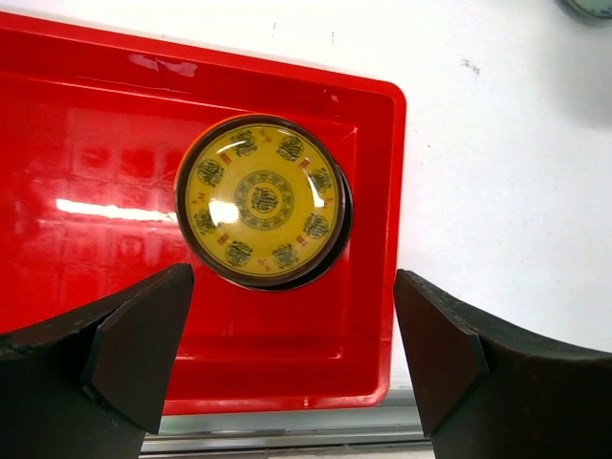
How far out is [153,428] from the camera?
115 millimetres

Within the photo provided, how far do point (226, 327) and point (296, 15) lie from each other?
332mm

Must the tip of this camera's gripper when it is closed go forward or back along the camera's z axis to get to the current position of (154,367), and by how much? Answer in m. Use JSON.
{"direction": "back", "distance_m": 0.035}

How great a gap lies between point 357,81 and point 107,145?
0.774 feet

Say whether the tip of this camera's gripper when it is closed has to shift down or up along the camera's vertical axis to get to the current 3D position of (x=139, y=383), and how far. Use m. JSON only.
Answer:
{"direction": "down", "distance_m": 0.026}

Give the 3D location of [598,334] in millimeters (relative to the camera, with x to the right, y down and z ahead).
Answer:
(386, 134, 491)

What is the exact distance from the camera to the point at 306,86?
331 mm

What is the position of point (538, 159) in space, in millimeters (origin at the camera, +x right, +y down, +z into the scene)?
(294, -93, 469)

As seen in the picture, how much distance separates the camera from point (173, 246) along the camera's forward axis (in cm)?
35.8

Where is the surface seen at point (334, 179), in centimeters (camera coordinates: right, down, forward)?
(2.6, -5.0, 34.9)

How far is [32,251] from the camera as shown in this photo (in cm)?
33.1

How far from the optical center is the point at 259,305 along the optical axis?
0.378 metres

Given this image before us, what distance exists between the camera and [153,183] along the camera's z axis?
1.165ft

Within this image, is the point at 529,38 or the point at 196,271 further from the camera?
the point at 529,38

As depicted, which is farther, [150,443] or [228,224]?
[150,443]

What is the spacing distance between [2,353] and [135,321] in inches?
1.63

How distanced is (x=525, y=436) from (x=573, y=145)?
0.542 m

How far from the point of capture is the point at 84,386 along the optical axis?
0.260 ft

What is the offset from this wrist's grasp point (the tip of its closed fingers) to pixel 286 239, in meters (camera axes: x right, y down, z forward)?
(-0.012, -0.011, 0.196)

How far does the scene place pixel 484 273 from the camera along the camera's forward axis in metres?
0.449

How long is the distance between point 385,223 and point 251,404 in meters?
0.192

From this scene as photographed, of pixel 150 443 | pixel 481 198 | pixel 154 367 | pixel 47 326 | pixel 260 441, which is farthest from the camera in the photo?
pixel 481 198

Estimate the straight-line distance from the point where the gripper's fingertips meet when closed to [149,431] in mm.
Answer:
70

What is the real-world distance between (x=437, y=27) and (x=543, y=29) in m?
0.153

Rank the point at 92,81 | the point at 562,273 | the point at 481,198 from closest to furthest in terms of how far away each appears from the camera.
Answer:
the point at 92,81, the point at 481,198, the point at 562,273

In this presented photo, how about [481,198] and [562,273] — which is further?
[562,273]

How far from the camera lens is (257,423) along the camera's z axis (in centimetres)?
38.7
